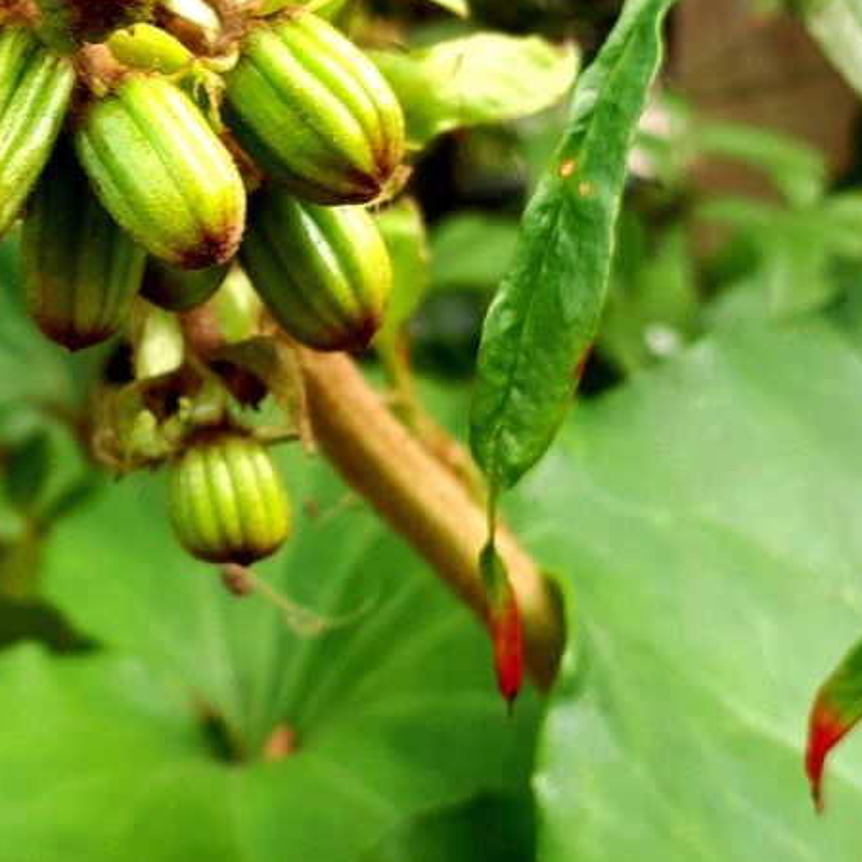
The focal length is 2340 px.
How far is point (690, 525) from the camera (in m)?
0.234
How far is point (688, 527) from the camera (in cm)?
23.3
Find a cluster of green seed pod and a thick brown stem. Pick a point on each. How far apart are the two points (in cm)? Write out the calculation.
Cluster of green seed pod: at (112, 68), depth ≈ 15.6 cm
Thick brown stem: at (426, 500), depth ≈ 19.5 cm
Offset in the image plane ≈ 3.9 cm
Depth offset = 19.5 - 15.6 = 3.9 cm
Total distance = √(offset in the image plane² + depth offset²) = √(3.9² + 3.9²) = 5.5 cm
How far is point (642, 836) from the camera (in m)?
0.195
